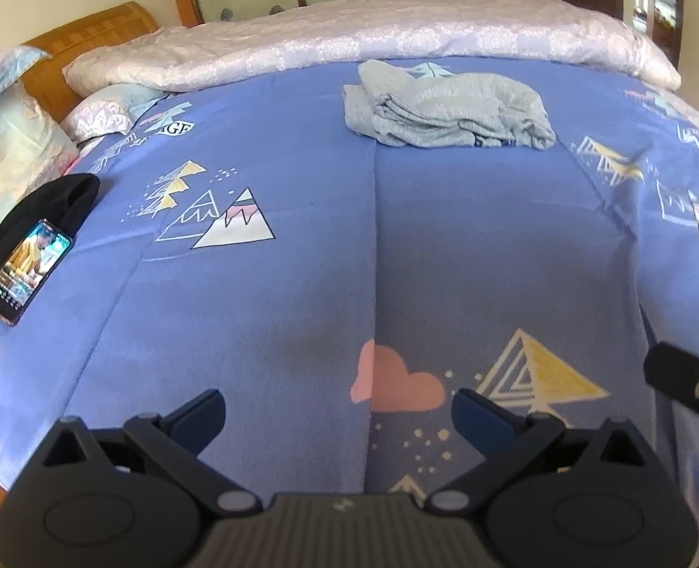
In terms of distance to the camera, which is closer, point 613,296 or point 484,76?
point 613,296

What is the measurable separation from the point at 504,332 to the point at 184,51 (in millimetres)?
1255

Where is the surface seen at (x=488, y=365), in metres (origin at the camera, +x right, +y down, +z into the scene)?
(0.084, 0.048, 0.202)

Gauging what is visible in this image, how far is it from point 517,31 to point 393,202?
0.70 meters

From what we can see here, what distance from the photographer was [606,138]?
393 millimetres

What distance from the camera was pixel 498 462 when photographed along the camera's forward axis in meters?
0.07

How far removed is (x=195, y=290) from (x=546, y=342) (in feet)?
0.89

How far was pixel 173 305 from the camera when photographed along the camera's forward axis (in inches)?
10.94

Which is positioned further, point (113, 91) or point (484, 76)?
point (113, 91)

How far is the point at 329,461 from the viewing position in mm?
172

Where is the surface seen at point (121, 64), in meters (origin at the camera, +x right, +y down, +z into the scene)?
(-0.694, -0.695, 0.793)

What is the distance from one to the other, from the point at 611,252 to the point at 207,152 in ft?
1.74

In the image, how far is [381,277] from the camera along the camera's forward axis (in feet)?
0.87

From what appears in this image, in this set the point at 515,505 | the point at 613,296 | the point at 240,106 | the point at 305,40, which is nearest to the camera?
the point at 515,505

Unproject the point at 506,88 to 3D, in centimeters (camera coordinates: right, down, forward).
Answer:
(21.2, -26.8, 40.3)

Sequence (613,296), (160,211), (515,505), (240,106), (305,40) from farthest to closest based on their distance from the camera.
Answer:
(305,40) > (240,106) > (160,211) > (613,296) > (515,505)

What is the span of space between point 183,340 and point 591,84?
2.832ft

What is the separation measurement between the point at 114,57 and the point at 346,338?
1.26 meters

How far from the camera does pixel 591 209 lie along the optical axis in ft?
0.95

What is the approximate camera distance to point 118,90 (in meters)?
0.75

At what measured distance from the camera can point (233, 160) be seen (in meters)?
0.45

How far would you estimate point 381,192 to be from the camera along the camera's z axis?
342mm

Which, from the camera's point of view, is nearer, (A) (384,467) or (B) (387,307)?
(A) (384,467)
